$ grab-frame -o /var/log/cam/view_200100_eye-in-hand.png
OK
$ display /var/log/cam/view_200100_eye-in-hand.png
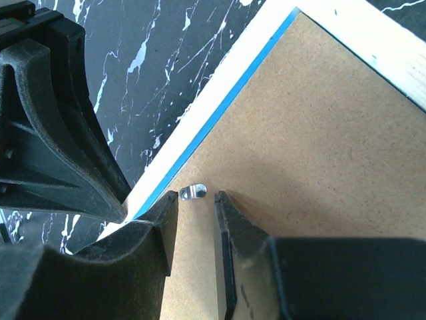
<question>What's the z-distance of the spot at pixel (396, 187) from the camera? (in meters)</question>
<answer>About 0.103 metres.</answer>
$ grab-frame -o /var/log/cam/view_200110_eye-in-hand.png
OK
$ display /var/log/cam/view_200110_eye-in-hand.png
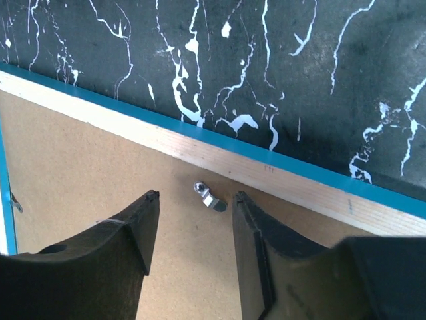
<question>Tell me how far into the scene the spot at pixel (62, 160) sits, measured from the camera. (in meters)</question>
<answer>About 0.214 metres.</answer>
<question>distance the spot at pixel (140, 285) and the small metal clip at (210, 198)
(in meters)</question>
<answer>About 0.070 metres.</answer>
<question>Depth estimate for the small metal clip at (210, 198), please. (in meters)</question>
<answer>About 0.160 metres.</answer>
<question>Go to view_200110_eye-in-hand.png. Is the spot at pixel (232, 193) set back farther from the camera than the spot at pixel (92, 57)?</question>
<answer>No.</answer>
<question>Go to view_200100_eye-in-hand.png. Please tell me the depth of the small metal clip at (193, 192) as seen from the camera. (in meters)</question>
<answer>About 0.164 metres.</answer>
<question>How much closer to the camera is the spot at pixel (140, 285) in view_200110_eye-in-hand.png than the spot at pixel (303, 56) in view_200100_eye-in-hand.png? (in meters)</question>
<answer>0.026 metres.</answer>
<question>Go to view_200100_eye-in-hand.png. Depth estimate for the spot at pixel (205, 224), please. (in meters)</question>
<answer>About 0.162 metres.</answer>
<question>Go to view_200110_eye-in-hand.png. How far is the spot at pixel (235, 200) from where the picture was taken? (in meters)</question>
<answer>About 0.133 metres.</answer>
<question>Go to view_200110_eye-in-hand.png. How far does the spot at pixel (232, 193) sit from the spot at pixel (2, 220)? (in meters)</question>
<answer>About 0.247 metres.</answer>
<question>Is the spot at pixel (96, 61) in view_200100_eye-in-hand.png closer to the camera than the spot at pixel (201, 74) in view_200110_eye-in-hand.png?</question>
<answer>No.</answer>
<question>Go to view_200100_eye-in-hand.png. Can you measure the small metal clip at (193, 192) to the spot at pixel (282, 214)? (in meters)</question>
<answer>About 0.055 metres.</answer>
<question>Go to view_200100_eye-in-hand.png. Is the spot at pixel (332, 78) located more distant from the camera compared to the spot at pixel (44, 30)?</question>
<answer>No.</answer>
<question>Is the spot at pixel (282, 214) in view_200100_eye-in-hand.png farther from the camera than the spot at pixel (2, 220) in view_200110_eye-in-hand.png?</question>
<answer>No.</answer>
